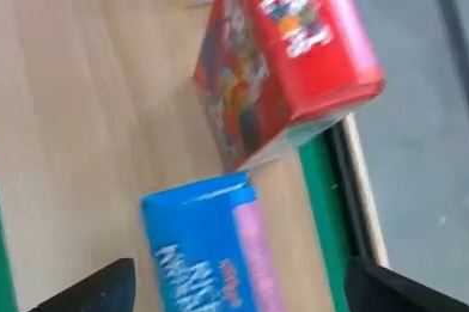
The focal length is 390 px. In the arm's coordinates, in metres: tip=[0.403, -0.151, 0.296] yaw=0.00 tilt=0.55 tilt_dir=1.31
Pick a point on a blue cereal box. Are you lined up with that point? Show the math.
Blue cereal box: at (219, 285)
Spot straight below the gripper: (232, 278)
Gap right in the image ≈ -0.004 m
Gap up in the image ≈ -0.002 m
Image right, in the arm's axes = (cos(yaw), sin(yaw)) = (cos(0.00), sin(0.00)) = (1.000, 0.000)
Image up, in the arm's axes = (-sin(yaw), cos(yaw)) = (0.000, 1.000)
Move = gap right · image right + gap up · image up = -0.004 · (1.000, 0.000) + (-0.002) · (0.000, 1.000) = (-0.004, -0.002) m
Goal = tip + move = (0.403, -0.151) + (-0.004, -0.002) = (0.399, -0.153) m
Length of the move = √((-0.004)² + (-0.002)²) = 0.004 m
Lined up (within 0.02 m)? 0.004 < 0.02, so yes
